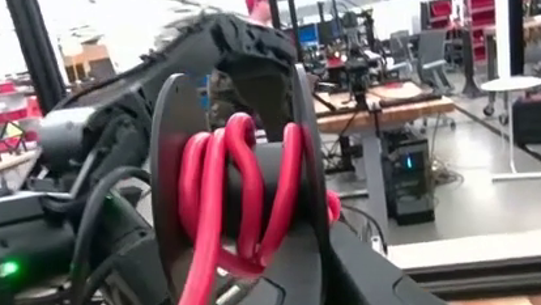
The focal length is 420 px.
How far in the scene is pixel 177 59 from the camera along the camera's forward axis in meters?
0.38

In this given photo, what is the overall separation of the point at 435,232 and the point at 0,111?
4.73 m

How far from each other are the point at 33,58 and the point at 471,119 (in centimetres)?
511.7

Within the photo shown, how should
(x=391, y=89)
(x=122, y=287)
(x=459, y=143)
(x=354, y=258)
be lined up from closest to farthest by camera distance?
(x=354, y=258)
(x=122, y=287)
(x=391, y=89)
(x=459, y=143)

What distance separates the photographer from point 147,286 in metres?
0.27

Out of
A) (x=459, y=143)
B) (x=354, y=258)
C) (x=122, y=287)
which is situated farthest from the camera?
(x=459, y=143)

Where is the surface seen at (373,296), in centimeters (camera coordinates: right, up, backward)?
(1.6, -2.3, -6.6)

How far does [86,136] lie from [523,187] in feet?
10.33

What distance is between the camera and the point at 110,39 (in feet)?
16.52

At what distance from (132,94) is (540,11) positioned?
19.416 ft

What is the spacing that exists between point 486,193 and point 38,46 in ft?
9.57

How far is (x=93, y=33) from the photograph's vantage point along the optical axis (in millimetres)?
4953

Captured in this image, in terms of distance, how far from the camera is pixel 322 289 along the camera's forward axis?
76 mm

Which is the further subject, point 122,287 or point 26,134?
point 26,134

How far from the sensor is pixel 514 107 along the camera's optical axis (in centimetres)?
363.3

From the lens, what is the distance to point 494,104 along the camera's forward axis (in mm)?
4996

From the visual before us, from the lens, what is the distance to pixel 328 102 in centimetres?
227.4

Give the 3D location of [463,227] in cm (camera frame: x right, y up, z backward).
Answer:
(114.0, -44.1, -245.6)

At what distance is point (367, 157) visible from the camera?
2207mm

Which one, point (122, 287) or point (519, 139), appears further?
point (519, 139)

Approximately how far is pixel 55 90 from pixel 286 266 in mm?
642

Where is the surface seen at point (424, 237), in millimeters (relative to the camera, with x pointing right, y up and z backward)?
(894, -495, -2422)

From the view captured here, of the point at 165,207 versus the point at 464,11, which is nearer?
the point at 165,207
